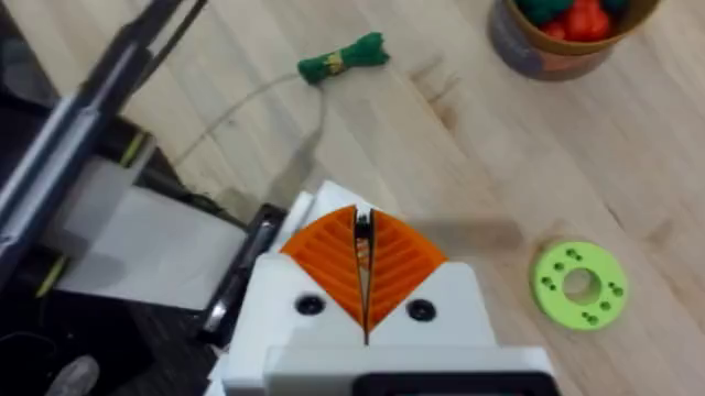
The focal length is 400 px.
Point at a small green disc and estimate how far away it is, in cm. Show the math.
Position in the image: (584, 311)
Endpoints: (532, 285), (627, 285)
Size in the image = 627 − 532 = 95 px
Physical size ≈ 9.2 cm
Depth = focal length × physical size / size in the image = 400 × 9.2 / 95 = 38.7 cm
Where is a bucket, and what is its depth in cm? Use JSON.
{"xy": [546, 58], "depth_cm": 38.5}
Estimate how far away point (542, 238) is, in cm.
43.4
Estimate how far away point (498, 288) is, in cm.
43.6
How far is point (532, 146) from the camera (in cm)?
44.0
